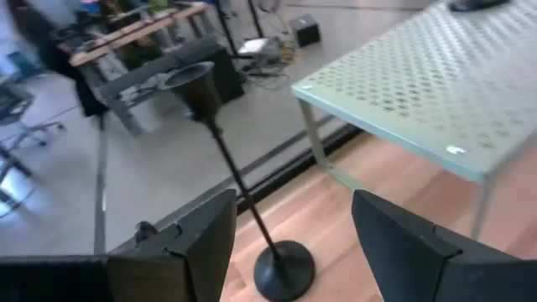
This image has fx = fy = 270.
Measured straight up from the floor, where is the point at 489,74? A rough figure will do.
136 millimeters.
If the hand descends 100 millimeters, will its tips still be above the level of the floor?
Yes.
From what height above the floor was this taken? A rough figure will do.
288 millimeters.
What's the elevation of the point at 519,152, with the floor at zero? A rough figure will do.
134 millimeters.
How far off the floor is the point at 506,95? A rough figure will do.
137 millimeters.
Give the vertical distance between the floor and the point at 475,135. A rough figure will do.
138 millimeters.
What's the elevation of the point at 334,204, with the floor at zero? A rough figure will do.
0 millimeters.
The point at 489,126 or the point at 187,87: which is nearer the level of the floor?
The point at 489,126.
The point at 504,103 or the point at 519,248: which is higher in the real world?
The point at 504,103.
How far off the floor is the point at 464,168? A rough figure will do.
138 millimeters.
